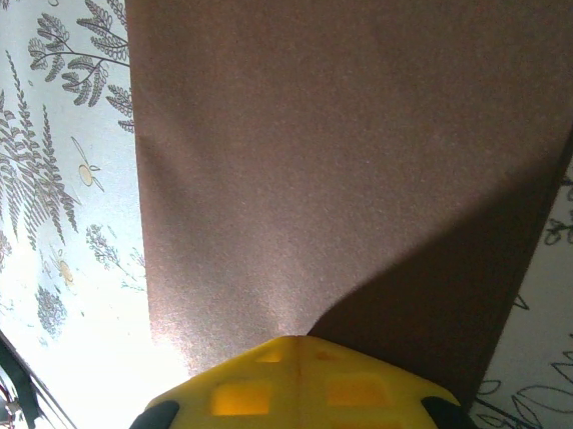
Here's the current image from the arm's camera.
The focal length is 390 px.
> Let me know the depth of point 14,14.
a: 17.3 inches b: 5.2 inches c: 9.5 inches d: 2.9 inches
b
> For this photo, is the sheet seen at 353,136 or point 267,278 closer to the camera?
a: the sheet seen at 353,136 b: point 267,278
a
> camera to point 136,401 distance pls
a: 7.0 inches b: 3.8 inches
a
